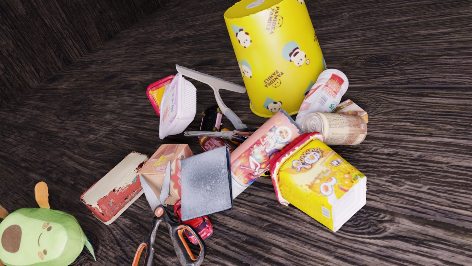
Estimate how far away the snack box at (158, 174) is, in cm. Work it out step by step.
Edges: (190, 149), (153, 191)
Actual size ≈ 12.1 cm
Size in the image = √((190 − 153)² + (191 − 149)²) = 56 px
Focal length ≈ 340 px
Depth = focal length × actual size ÷ size in the image = 340 × 12.1 ÷ 56 = 73.5 cm
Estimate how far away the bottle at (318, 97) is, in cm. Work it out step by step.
Edges: (337, 69), (300, 126)
Actual size ≈ 14.0 cm
Size in the image = √((337 − 300)² + (126 − 69)²) = 68 px
Depth = focal length × actual size ÷ size in the image = 340 × 14.0 ÷ 68 = 70.0 cm
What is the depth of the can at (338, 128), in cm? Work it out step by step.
Edges: (301, 126), (367, 131)
Actual size ≈ 12.2 cm
Size in the image = √((367 − 301)² + (131 − 126)²) = 66 px
Depth = focal length × actual size ÷ size in the image = 340 × 12.2 ÷ 66 = 62.8 cm
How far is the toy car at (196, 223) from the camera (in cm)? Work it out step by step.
Edges: (175, 203), (197, 243)
Actual size ≈ 8.8 cm
Size in the image = √((197 − 175)² + (243 − 203)²) = 46 px
Depth = focal length × actual size ÷ size in the image = 340 × 8.8 ÷ 46 = 65.0 cm
